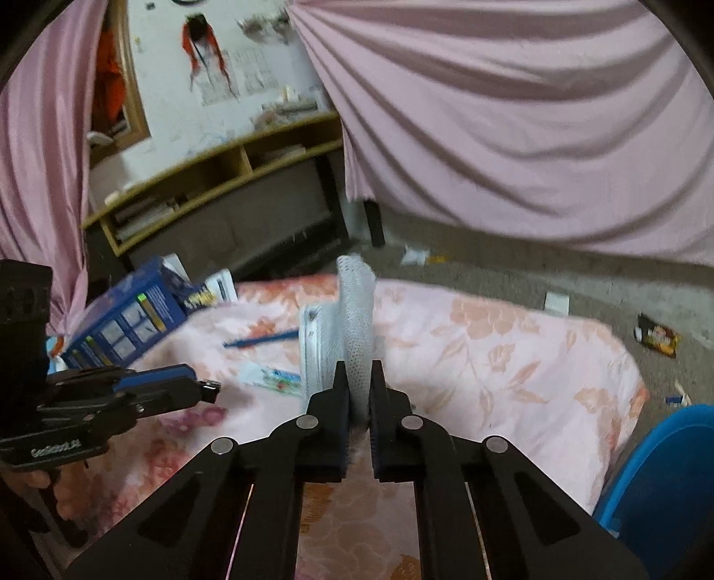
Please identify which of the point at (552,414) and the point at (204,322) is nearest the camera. point at (552,414)
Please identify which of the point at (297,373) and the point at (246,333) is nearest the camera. point at (297,373)
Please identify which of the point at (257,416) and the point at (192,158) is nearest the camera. point at (257,416)
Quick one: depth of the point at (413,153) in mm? 855
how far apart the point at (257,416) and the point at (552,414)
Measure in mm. 195
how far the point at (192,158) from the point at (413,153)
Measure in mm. 739
